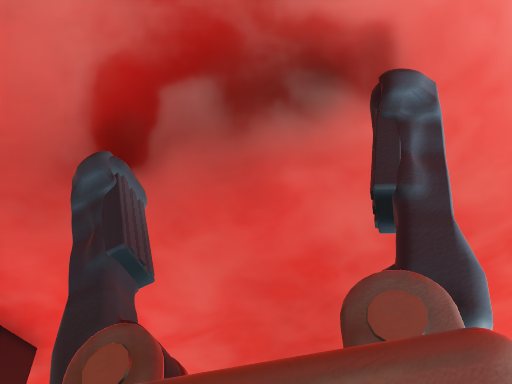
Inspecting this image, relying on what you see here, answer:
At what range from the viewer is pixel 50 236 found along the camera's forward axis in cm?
16.1

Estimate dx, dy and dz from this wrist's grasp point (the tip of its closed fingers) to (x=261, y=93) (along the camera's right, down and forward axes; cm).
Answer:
(0.4, -1.5, 0.4)

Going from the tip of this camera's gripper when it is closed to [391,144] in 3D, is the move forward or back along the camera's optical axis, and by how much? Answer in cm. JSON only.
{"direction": "back", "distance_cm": 3.0}

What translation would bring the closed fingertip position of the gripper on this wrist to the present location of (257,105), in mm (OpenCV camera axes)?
(3, -12, 7)

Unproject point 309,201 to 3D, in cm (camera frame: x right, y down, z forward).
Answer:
(2.1, 0.4, 16.1)

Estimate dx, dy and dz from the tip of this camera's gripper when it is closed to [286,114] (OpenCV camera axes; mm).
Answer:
(12, -10, 10)

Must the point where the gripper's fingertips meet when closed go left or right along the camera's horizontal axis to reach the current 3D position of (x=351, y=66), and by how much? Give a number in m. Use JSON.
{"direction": "right", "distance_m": 0.031}

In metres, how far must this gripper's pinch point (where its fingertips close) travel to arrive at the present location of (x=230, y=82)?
0.019

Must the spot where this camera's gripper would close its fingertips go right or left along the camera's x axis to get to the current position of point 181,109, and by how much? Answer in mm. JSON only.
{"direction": "left", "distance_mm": 21}

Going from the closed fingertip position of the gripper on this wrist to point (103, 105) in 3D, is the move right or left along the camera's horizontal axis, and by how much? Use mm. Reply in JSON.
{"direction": "left", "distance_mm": 44}

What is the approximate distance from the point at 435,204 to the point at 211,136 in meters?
0.078

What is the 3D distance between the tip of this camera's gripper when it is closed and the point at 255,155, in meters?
0.021

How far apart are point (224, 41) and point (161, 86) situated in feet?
0.076

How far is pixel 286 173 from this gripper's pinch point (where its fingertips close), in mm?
32

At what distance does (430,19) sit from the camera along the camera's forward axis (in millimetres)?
115

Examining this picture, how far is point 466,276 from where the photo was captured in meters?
0.067

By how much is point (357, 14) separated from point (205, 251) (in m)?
0.109

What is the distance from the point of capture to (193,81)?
0.122m

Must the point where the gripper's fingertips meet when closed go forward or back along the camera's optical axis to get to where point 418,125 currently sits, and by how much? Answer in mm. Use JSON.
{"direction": "back", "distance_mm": 28}

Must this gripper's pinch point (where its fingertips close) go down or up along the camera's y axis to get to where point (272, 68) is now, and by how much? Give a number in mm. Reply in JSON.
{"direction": "up", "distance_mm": 22}
